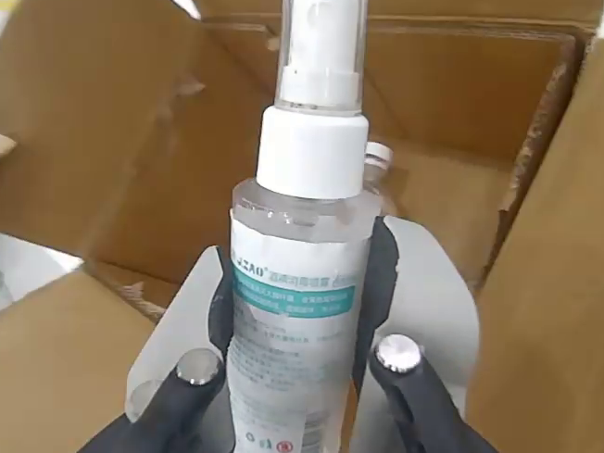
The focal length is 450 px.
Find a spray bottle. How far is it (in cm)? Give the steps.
Pixel: (305, 215)
Opposite edges: (232, 219), (368, 242)
Span in pixels = sqrt((368 - 232)**2 + (242 - 219)**2) = 138 px
Real span ~ 3.4 cm
Depth = focal length * real span / span in pixels = 450 * 3.4 / 138 = 11.1 cm
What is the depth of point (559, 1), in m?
0.194
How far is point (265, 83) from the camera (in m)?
0.436
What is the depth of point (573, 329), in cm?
14.7
